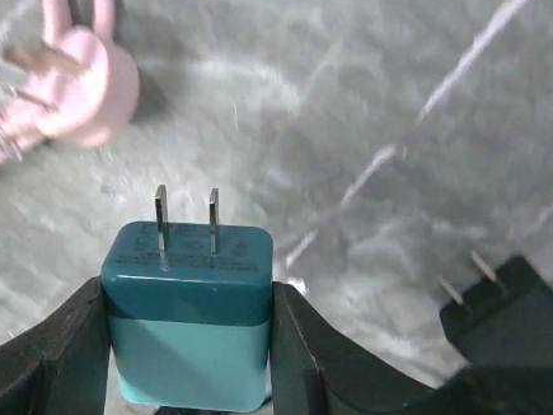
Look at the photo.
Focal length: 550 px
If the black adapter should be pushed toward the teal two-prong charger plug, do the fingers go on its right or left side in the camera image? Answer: Right
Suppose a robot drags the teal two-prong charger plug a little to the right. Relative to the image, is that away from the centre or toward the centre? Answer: Toward the centre
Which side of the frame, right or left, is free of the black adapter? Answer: Left
